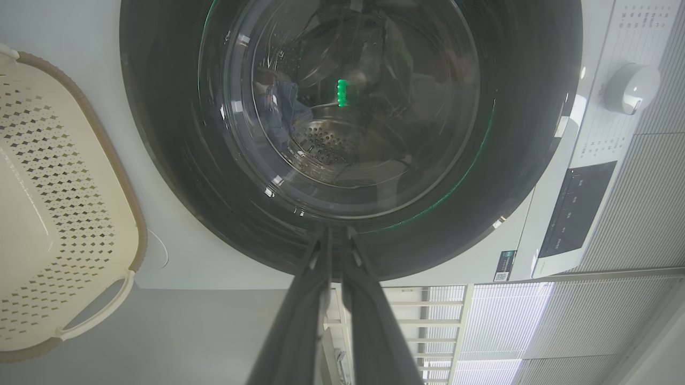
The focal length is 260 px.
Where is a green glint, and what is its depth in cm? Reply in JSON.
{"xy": [341, 81], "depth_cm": 35.4}
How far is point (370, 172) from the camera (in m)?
0.395
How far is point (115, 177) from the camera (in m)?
0.371
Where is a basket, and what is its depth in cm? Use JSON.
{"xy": [72, 223], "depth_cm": 37.7}
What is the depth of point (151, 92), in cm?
30.3
